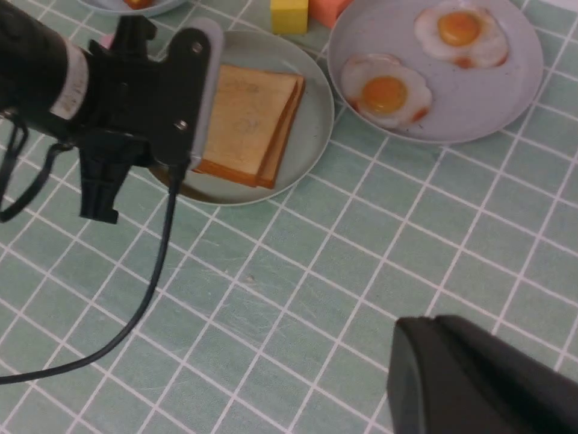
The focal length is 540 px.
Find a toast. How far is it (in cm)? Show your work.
Position in the image: (253, 112)
Edge pixels: (236, 182), (263, 71)
Size in the image = sqrt((263 - 236)^2 + (182 - 71)^2) = 114 px
Real size ≈ 10.5 cm
Distance from the camera = focal length * real size / size in the image = 540 * 10.5 / 114 = 49.7 cm
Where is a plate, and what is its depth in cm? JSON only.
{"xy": [483, 97], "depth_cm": 49.3}
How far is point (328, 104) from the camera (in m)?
0.50
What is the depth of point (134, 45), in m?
0.38
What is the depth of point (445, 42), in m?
0.51
